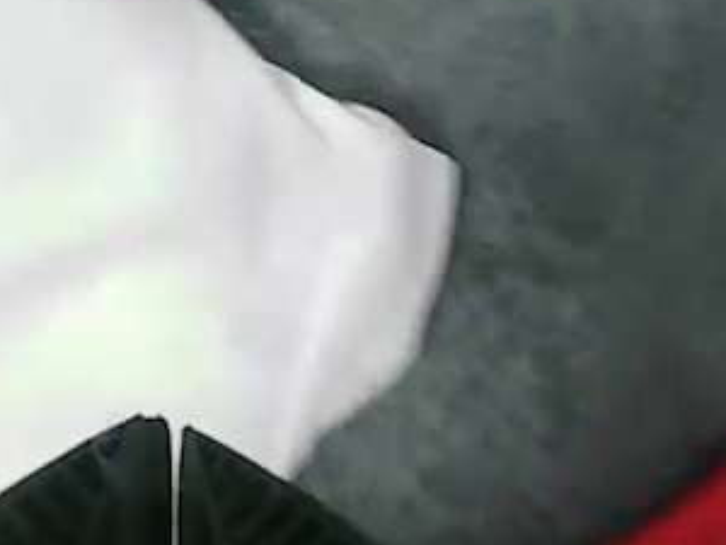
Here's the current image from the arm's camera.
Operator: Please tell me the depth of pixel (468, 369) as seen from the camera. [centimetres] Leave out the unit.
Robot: 24.7
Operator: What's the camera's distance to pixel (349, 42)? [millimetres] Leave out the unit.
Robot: 222
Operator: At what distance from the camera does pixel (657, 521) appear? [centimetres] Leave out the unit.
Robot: 26.8
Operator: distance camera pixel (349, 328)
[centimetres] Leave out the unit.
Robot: 23.9
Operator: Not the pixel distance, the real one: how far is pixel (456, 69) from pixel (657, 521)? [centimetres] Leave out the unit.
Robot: 12.0
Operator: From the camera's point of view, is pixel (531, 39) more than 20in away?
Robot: No.
